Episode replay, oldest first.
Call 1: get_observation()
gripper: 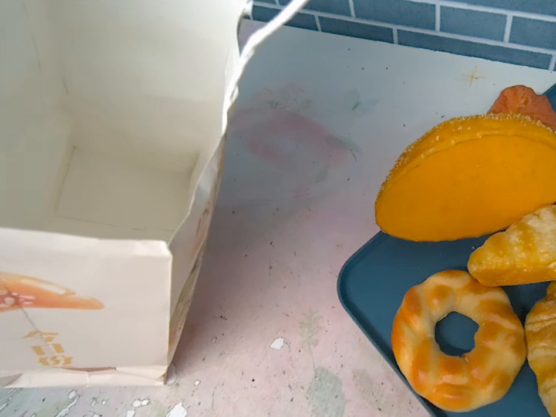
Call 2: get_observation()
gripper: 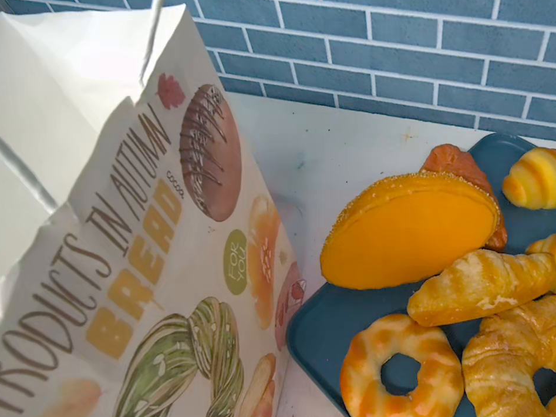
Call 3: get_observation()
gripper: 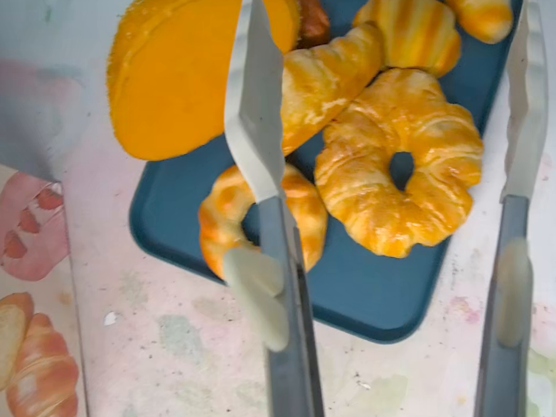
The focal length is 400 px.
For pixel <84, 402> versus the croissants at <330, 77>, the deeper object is pixel <84, 402>.
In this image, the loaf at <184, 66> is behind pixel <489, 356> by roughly 26.2 cm.
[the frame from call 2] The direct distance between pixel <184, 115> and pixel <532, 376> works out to 30.7 cm.
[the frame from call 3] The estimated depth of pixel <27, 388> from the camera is 34.8 cm.
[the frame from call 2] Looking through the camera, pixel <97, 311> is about 17.3 cm away.
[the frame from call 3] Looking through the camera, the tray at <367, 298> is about 32.8 cm away.
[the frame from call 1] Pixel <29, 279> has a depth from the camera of 23.5 cm.
